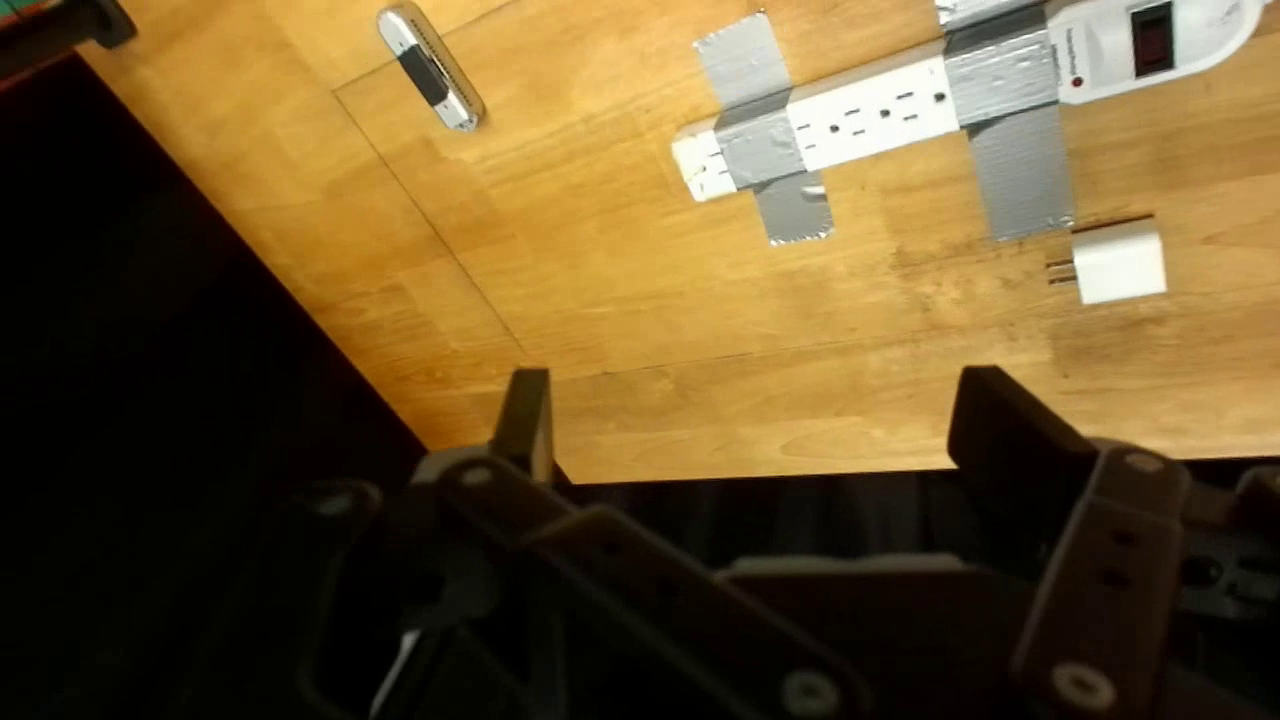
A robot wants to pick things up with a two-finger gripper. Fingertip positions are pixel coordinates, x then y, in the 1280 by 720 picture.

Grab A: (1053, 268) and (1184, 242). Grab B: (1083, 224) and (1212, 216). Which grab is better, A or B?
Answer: A

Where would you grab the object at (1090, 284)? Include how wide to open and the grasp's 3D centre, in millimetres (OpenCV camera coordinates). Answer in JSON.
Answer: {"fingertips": [[1055, 266], [1181, 244]], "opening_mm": 64, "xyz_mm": [284, -65, 442]}

